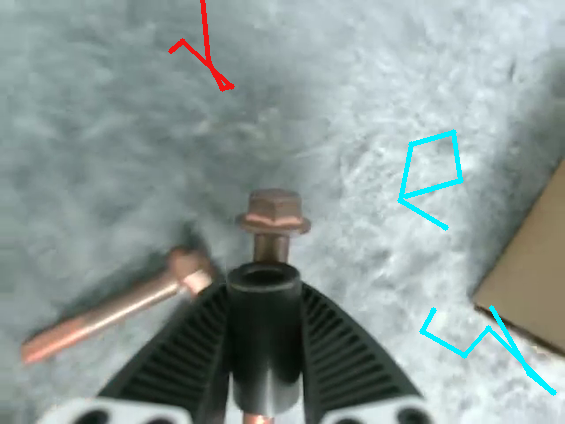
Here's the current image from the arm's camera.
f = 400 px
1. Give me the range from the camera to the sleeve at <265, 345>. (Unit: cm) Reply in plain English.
The distance between the lens and the sleeve at <265, 345> is 10.5 centimeters.
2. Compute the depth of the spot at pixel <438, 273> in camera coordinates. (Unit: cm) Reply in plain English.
The spot at pixel <438, 273> is at a depth of 16.2 centimeters.
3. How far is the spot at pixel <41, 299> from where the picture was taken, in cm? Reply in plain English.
In this image, the depth of the spot at pixel <41, 299> is roughly 15.0 centimeters.
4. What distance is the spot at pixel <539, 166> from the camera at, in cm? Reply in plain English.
Seen from the camera, the spot at pixel <539, 166> lies at a depth of 16.3 centimeters.
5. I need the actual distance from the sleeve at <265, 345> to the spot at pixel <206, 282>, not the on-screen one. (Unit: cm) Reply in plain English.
The distance from the sleeve at <265, 345> to the spot at pixel <206, 282> is 4.7 centimeters.
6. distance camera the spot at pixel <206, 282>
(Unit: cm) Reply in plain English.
The spot at pixel <206, 282> sits 14.4 centimeters from the camera.
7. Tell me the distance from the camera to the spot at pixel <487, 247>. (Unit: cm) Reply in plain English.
From the lens, the spot at pixel <487, 247> is about 16.3 centimeters away.
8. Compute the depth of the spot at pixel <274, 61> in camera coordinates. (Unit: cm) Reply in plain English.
The range from the camera to the spot at pixel <274, 61> is 15.1 centimeters.
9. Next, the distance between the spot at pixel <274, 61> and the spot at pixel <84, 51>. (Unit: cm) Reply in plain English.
The 3D distance between the spot at pixel <274, 61> and the spot at pixel <84, 51> comes to 6.9 centimeters.
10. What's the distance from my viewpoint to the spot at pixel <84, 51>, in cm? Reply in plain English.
Relative to the camera, the spot at pixel <84, 51> sits at a depth of 14.5 centimeters.
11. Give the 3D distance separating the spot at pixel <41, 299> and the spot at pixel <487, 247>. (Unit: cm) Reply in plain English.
The straight-line distance between the spot at pixel <41, 299> and the spot at pixel <487, 247> is 17.5 centimeters.
